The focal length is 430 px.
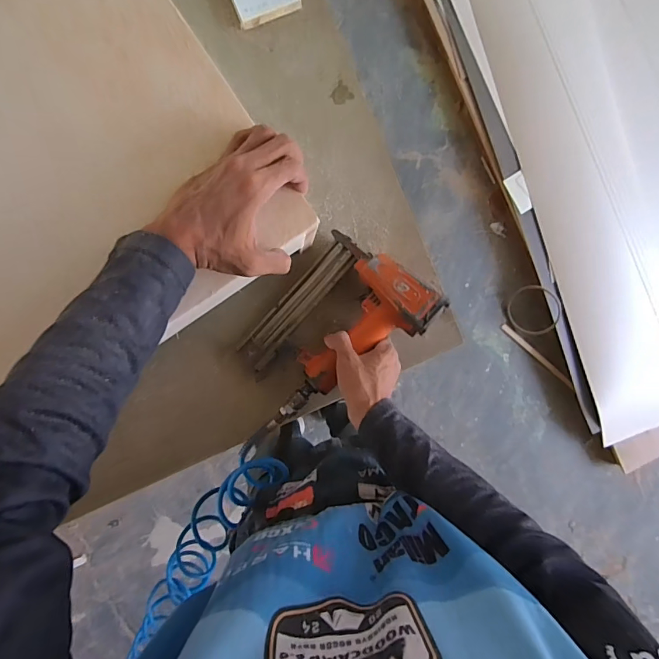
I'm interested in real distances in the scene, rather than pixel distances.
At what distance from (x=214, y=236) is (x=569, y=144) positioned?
135.3 centimetres

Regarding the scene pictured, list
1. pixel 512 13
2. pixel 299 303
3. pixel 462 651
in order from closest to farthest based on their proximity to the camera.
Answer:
pixel 462 651 → pixel 299 303 → pixel 512 13

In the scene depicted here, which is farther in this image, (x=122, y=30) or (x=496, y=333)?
(x=496, y=333)

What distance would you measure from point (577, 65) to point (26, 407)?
1.689 metres

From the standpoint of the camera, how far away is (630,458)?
1483mm

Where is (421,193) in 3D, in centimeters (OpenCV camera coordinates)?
(29.3, -43.4, 135.5)

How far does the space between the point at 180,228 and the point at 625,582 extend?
72.42 inches

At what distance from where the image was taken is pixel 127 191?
1.300 ft

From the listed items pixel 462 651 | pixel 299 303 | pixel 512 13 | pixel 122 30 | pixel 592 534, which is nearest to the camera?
pixel 462 651

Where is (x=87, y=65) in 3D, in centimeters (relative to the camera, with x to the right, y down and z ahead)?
(-21.9, -23.9, 38.6)

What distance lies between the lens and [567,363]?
53.70 inches

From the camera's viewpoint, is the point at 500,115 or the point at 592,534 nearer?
the point at 500,115

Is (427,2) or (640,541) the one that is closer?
(427,2)

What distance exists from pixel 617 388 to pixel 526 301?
0.465m

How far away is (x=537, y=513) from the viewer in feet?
4.758

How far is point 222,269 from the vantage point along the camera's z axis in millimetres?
379

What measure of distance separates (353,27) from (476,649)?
1542 mm

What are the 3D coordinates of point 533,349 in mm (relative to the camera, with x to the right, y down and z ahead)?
(669, 64, 1399)

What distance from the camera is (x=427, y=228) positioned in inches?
53.97

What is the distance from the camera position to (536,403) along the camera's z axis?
4.690 ft

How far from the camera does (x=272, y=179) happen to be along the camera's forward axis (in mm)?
361

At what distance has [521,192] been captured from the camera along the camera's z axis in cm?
132.8

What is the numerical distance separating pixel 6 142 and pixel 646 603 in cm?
206.5
